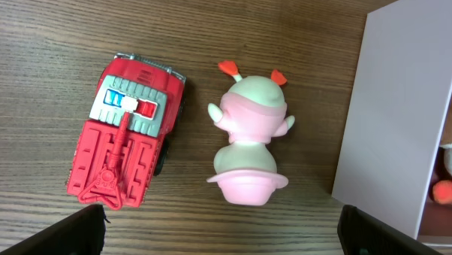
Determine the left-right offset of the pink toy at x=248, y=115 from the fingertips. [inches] 0.8 in right.
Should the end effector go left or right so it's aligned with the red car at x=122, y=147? Left.
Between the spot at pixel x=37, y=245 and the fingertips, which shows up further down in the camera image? The spot at pixel x=37, y=245.
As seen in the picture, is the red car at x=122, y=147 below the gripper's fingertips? No.
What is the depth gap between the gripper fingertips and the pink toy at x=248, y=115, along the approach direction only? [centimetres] Roughly 10.2 cm.
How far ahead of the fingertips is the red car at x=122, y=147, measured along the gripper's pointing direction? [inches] Roughly 2.1 in.
